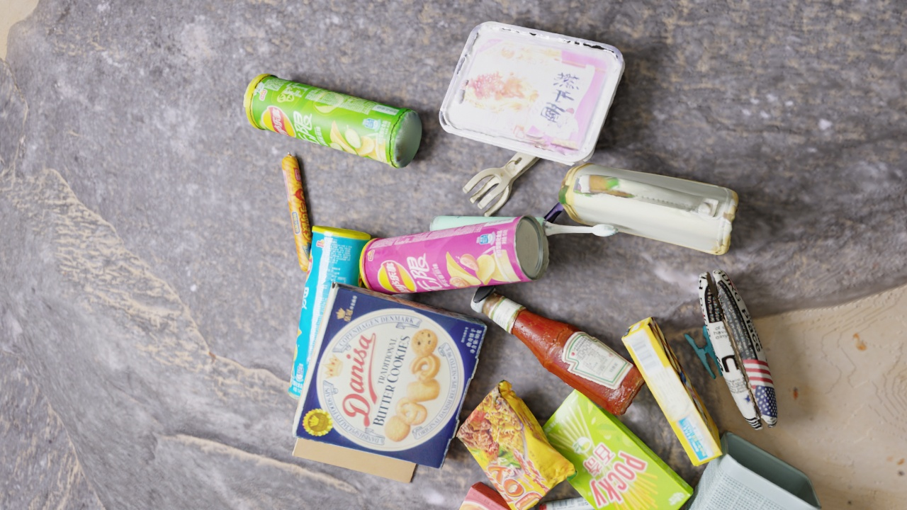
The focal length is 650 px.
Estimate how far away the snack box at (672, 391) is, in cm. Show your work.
Edges: (634, 323), (712, 460)
Physical size across the line of sight ≈ 16.0 cm
Size in pixels = √((712 − 634)² + (460 − 323)²) = 158 px
Distance = focal length × physical size / size in pixels = 650 × 16.0 / 158 = 65.8 cm
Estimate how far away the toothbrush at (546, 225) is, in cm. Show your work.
Edges: (431, 222), (617, 229)
Physical size across the line of sight ≈ 20.5 cm
Size in pixels = √((617 − 431)² + (229 − 222)²) = 186 px
Distance = focal length × physical size / size in pixels = 650 × 20.5 / 186 = 71.6 cm
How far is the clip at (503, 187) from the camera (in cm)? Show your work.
Edges: (480, 209), (533, 156)
Physical size across the line of sight ≈ 8.7 cm
Size in pixels = √((533 − 480)² + (209 − 156)²) = 75 px
Distance = focal length × physical size / size in pixels = 650 × 8.7 / 75 = 75.4 cm
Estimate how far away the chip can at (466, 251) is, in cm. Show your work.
Edges: (360, 274), (547, 245)
Physical size across the line of sight ≈ 21.0 cm
Size in pixels = √((547 − 360)² + (274 − 245)²) = 189 px
Distance = focal length × physical size / size in pixels = 650 × 21.0 / 189 = 72.2 cm
